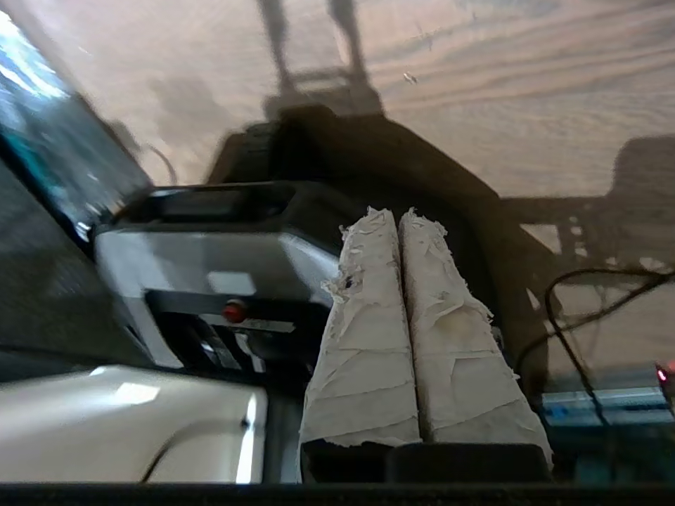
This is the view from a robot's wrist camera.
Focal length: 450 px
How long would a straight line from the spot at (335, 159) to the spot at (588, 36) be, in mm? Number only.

332

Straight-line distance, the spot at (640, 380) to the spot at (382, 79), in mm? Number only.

643

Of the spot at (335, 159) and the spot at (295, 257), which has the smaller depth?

spot at (295, 257)

